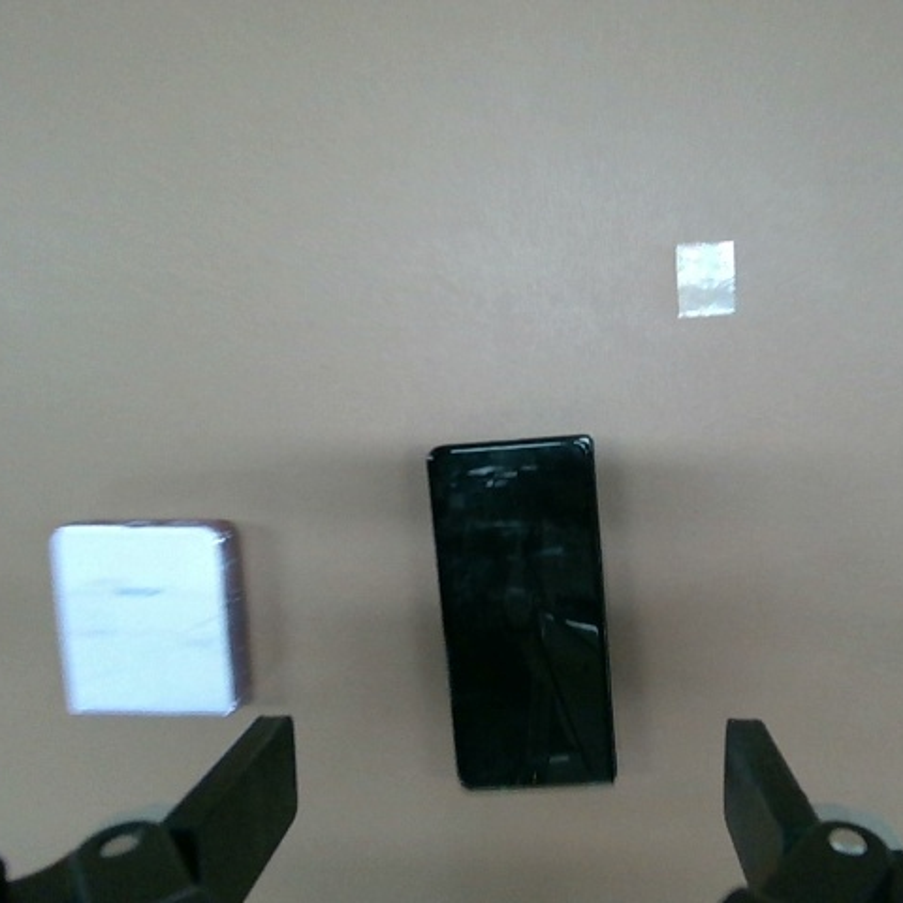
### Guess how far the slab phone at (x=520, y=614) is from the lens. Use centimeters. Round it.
31 cm.

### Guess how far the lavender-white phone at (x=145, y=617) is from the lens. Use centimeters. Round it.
32 cm.

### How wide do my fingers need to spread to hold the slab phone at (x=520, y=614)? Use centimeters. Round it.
7 cm or so.

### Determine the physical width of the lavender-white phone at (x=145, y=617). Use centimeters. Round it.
Looks like 8 cm.

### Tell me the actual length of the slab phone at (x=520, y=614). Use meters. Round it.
0.16 m or so.

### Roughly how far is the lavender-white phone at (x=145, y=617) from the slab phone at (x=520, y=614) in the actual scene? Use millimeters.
Estimated: 165 mm.

